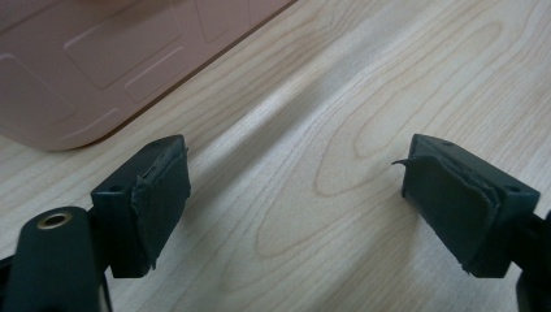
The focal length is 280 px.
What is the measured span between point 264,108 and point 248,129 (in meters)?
0.01

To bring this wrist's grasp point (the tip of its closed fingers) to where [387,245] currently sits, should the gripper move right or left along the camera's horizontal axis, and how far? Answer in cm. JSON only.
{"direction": "right", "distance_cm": 2.7}

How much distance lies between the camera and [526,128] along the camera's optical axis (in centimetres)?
11.0

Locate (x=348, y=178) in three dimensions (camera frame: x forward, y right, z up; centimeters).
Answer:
(10.3, 2.7, -0.9)

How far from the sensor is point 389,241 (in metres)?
0.09

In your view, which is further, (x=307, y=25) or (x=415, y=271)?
(x=307, y=25)

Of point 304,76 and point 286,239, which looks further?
point 304,76

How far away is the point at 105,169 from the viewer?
10.7 centimetres

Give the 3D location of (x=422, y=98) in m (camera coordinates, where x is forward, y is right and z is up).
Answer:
(0.118, 0.063, 0.024)

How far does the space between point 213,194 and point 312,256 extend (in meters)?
0.04

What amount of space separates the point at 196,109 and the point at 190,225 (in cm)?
4.8

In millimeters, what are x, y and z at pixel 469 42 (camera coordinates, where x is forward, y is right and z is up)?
(131, 92, 53)

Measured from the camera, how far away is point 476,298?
85 mm

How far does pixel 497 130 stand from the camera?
0.362ft

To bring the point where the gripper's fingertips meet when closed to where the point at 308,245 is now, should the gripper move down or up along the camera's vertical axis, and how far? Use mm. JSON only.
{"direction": "down", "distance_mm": 23}

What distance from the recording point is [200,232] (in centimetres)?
9.6

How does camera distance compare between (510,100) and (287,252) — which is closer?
(287,252)

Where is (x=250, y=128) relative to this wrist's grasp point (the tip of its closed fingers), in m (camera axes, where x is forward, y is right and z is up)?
(0.001, -0.020, 0.018)

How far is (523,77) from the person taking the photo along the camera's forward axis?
0.12 metres

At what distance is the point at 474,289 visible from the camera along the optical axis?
0.09 meters

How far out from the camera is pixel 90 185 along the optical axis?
4.12 inches

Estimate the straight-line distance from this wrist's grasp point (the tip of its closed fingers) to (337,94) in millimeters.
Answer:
37

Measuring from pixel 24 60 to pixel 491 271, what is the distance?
0.421 feet

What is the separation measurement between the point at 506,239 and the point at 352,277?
0.04m

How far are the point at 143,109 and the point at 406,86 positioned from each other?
11.3 centimetres
